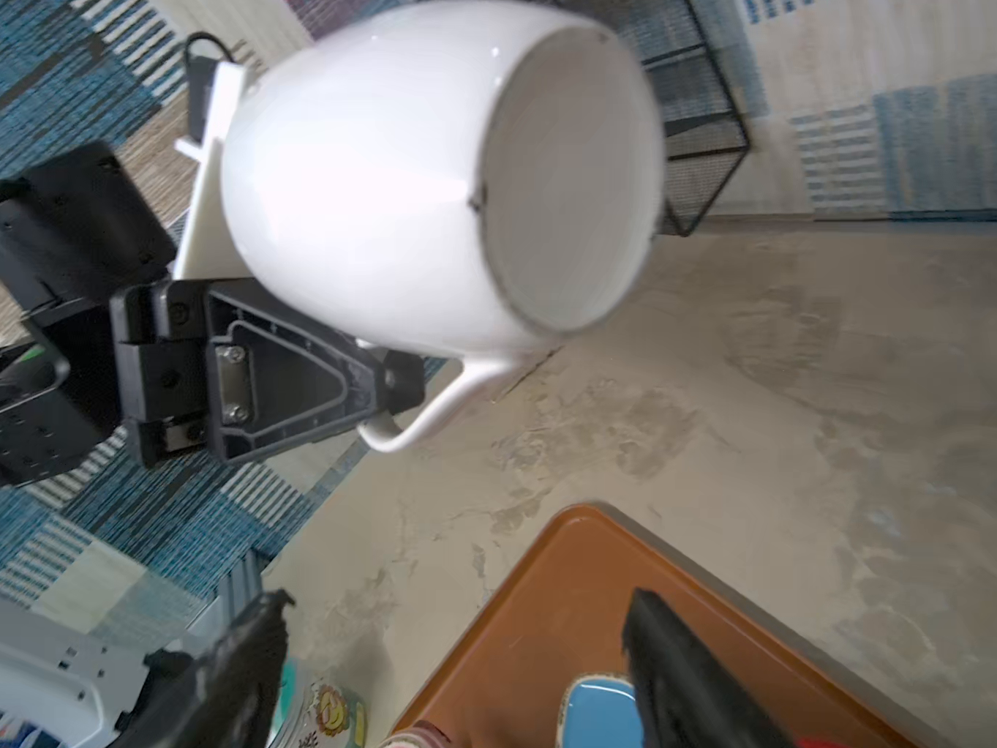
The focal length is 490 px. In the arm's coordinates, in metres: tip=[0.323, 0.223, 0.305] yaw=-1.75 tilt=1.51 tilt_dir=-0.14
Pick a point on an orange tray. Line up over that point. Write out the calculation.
Orange tray: at (546, 634)
Going straight down, the gripper lands: below the image
Error right in the image ≈ -0.111 m
Error up in the image ≈ 0.168 m
Image right, in the arm's axes = (cos(yaw), sin(yaw)) = (cos(-1.75), sin(-1.75)) = (-0.178, -0.984)
Image up, in the arm's axes = (-sin(yaw), cos(yaw)) = (0.984, -0.178)
Move = error right × image right + error up × image up = -0.111 × (-0.178, -0.984) + 0.168 × (0.984, -0.178) = (0.185, 0.079) m
New position = tip + move = (0.323, 0.223) + (0.185, 0.079) = (0.508, 0.302) m
Length of the move = √(0.185² + 0.079²) = 0.201 m
Lined up before moving (within 0.02 m)? 0.201 ≥ 0.02, so no
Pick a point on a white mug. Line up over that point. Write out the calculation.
White mug: at (443, 158)
Going straight down, the gripper lands: below the image
Error right in the image ≈ 0.043 m
Error up in the image ≈ 0.027 m
Image right, in the arm's axes = (cos(yaw), sin(yaw)) = (cos(-1.75), sin(-1.75)) = (-0.178, -0.984)
Image up, in the arm's axes = (-sin(yaw), cos(yaw)) = (0.984, -0.178)
Move = error right × image right + error up × image up = 0.043 × (-0.178, -0.984) + 0.027 × (0.984, -0.178) = (0.019, -0.047) m
New position = tip + move = (0.323, 0.223) + (0.019, -0.047) = (0.342, 0.176) m
Length of the move = √(0.019² + (-0.047)²) = 0.051 m
Lined up before moving (within 0.02 m)? 0.051 ≥ 0.02, so no
